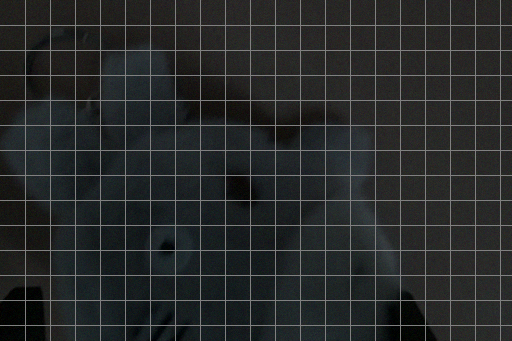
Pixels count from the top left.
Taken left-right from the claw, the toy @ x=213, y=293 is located 0.3 cm right.
